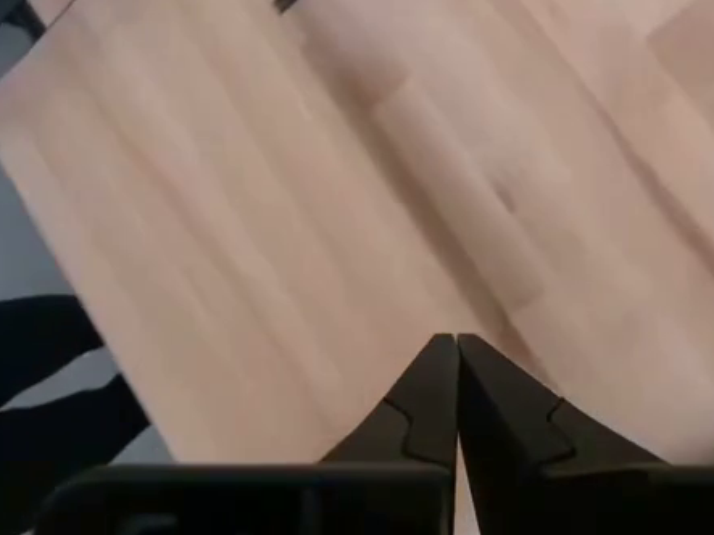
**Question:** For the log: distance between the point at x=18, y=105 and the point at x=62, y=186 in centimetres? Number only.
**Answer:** 5.7

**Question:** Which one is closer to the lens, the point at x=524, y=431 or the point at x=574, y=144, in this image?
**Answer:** point at x=524, y=431

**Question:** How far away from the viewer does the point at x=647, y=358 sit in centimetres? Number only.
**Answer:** 34.8

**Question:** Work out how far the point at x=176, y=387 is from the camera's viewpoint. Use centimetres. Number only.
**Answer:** 30.8

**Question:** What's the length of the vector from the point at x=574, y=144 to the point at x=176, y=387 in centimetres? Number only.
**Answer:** 30.2

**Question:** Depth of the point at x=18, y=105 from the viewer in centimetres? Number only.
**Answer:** 33.2

